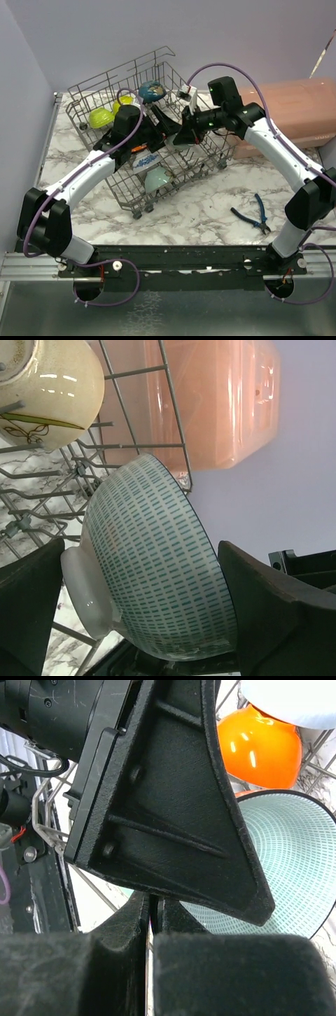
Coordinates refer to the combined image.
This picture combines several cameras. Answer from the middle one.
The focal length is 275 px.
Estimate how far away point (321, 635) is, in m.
0.054
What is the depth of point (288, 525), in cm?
69.3
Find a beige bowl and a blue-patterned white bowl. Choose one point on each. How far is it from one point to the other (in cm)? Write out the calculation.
Beige bowl: pixel (34, 389), depth ≈ 19.3 cm
Blue-patterned white bowl: pixel (152, 557), depth ≈ 11.0 cm
Difference across the image ≈ 13.5 cm
Depth difference = 19.3 - 11.0 = 8.3 cm
Total distance = sqrt(difference across the image^2 + depth difference^2) = sqrt(13.5^2 + 8.3^2) = 15.8 cm
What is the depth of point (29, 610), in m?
0.100
